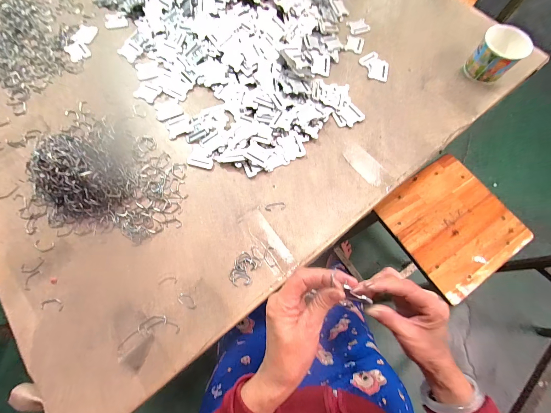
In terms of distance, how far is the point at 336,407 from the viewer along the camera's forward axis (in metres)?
0.362

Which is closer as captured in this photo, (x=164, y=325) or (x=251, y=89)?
(x=164, y=325)

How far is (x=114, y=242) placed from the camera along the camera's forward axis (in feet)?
1.417

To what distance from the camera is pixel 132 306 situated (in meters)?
0.399

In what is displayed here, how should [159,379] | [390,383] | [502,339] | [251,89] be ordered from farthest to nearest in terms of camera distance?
[502,339]
[251,89]
[390,383]
[159,379]

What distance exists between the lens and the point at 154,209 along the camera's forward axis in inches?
17.75

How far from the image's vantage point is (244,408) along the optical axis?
23.8 cm

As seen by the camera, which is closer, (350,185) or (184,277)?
(184,277)

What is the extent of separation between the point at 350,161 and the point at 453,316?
108.8 cm

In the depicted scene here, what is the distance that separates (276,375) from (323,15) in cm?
74.6

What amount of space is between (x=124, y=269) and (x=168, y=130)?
282 millimetres

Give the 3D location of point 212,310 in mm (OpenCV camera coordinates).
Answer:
(-102, 169, 401)

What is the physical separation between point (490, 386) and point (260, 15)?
165.8 centimetres

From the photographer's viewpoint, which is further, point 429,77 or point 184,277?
point 429,77

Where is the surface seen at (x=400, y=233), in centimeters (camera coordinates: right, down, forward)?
(31.0, 6.6, 61.5)

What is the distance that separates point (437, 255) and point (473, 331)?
2.776 feet

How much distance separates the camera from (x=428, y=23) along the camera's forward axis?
62.8cm

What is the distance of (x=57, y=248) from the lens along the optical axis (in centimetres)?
42.8

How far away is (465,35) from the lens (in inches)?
24.53

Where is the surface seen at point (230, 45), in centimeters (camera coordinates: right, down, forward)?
(-10.0, -35.9, 55.0)

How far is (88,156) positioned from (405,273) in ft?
3.749

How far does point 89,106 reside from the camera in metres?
0.532

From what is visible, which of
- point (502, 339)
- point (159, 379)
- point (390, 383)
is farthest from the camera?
point (502, 339)
